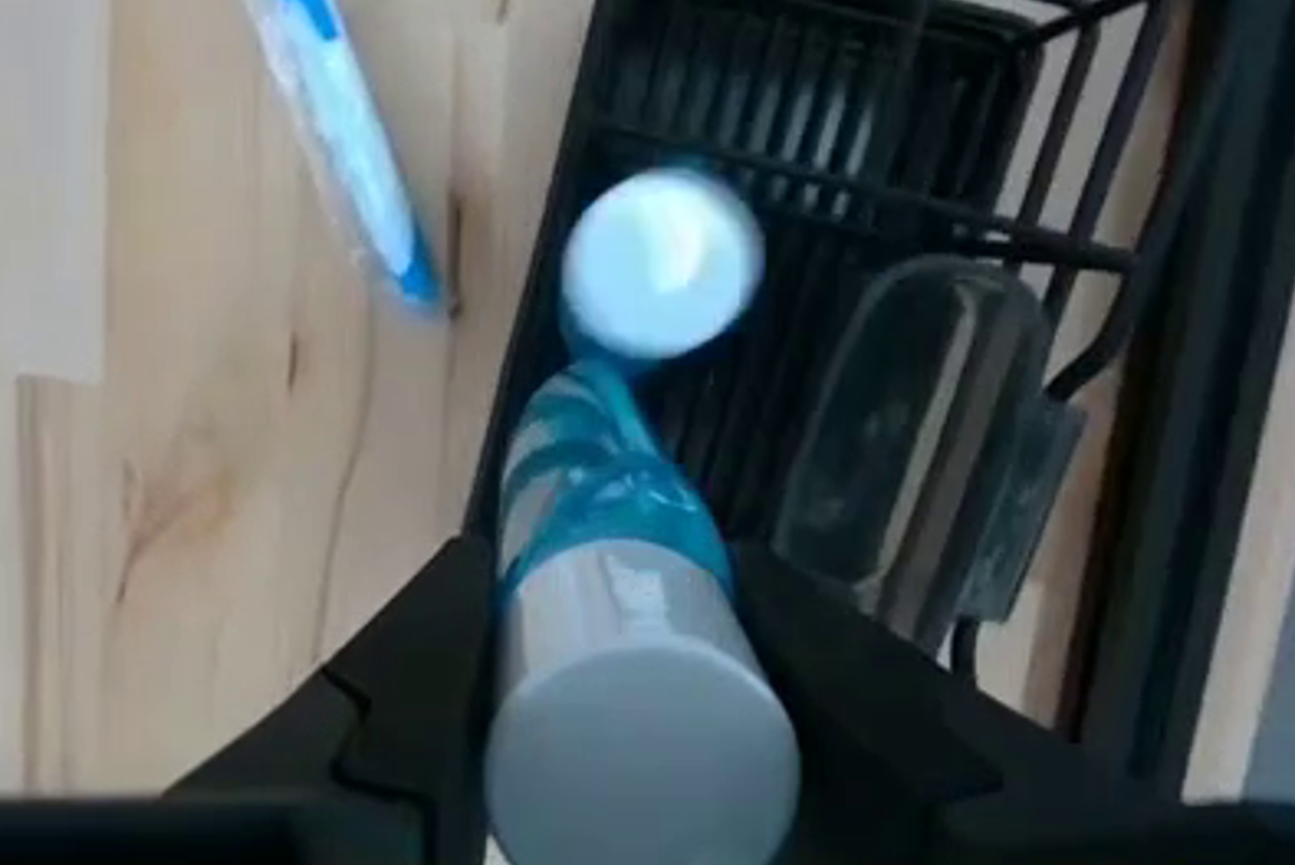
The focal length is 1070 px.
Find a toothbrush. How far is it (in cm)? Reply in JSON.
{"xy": [340, 103], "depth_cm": 22.1}
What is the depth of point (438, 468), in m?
0.245
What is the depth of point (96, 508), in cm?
25.2
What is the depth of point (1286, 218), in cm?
20.4
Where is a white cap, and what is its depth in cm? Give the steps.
Pixel: (659, 261)
Endpoints: (571, 308), (750, 218)
Apparent size = √((750 − 571)² + (308 − 218)²) = 200 px
Actual size ≈ 2.5 cm
Depth = focal length × actual size / apparent size = 1070 × 2.5 / 200 = 13.4 cm
